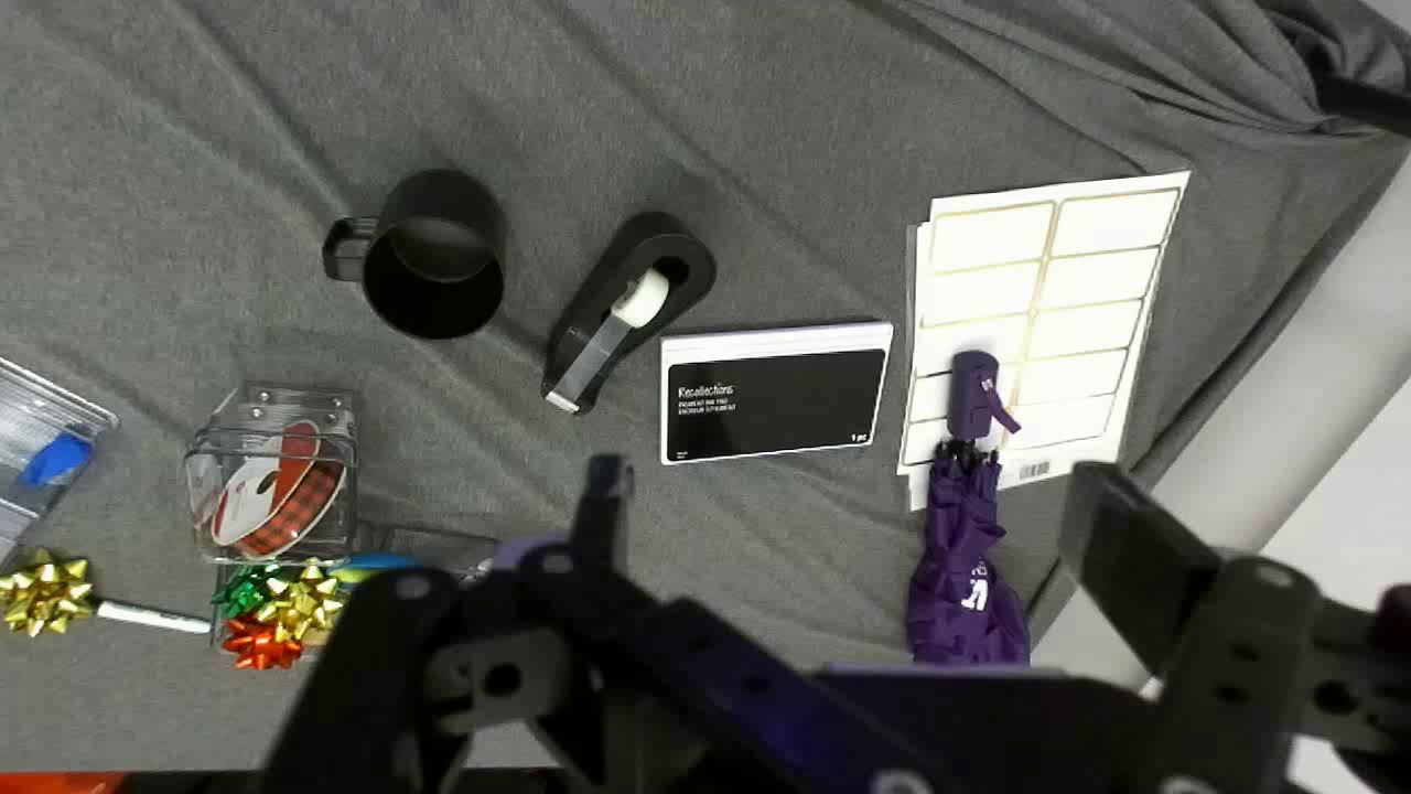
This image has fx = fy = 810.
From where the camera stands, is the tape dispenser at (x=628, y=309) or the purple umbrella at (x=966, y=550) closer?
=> The tape dispenser
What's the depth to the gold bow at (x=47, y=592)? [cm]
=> 65.3 cm
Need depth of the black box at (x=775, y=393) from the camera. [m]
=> 0.700 m
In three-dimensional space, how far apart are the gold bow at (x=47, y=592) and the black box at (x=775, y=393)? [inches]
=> 24.2 in
